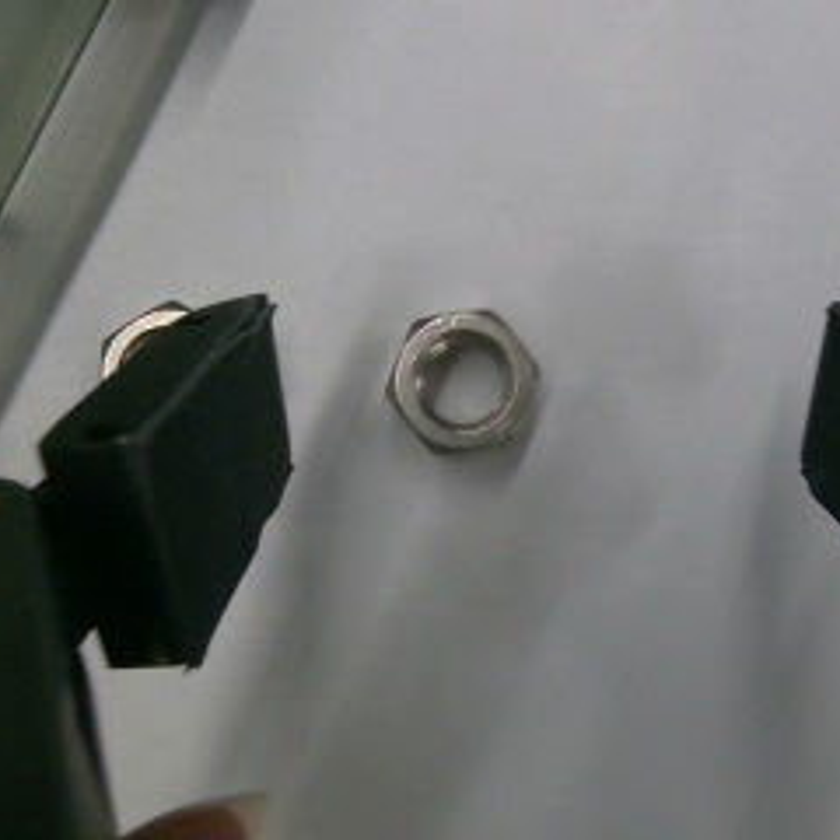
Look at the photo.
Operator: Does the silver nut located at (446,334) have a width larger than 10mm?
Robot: Yes.
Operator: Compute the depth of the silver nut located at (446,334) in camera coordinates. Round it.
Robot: 11cm, roughly.
